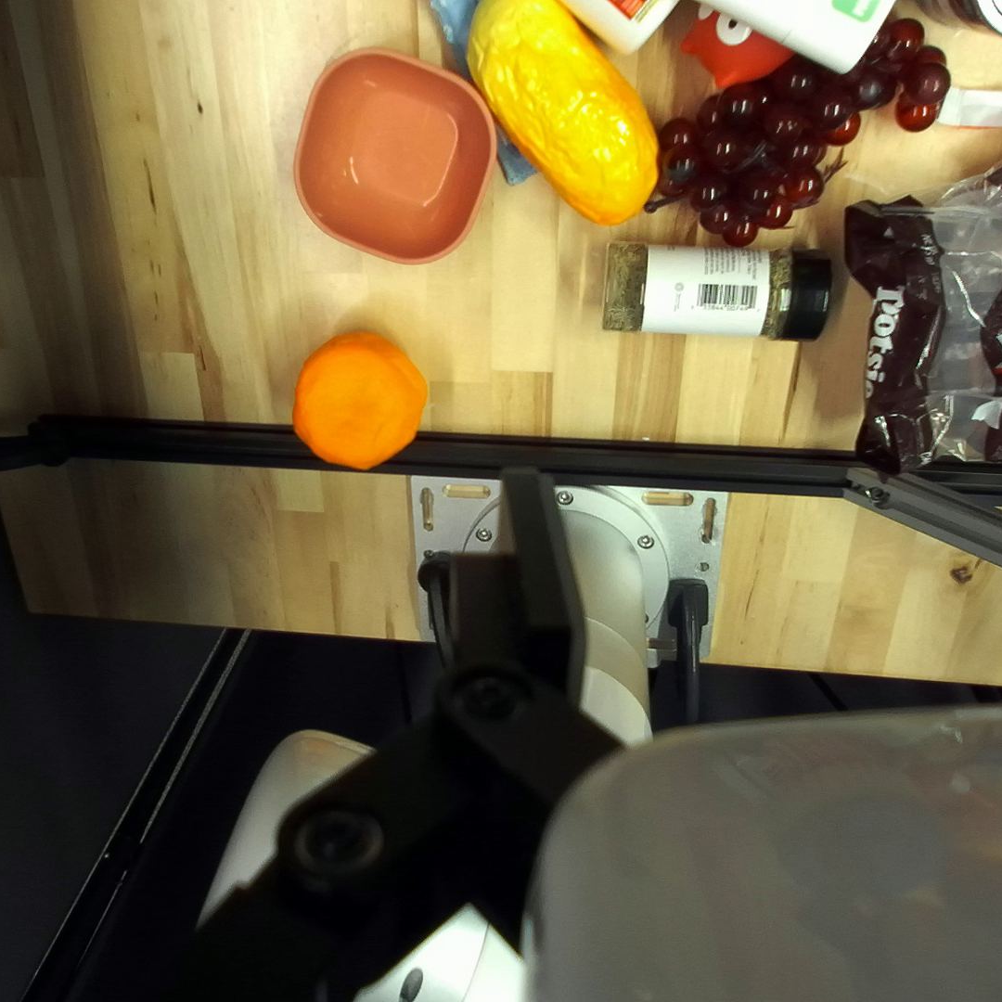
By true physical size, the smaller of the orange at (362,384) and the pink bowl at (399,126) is the orange.
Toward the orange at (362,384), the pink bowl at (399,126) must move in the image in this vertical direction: down.
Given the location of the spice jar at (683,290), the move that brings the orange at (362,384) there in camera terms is 0.157 m to the right, 0.040 m up and 0.042 m back.
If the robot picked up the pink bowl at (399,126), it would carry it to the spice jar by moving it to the right in the frame.
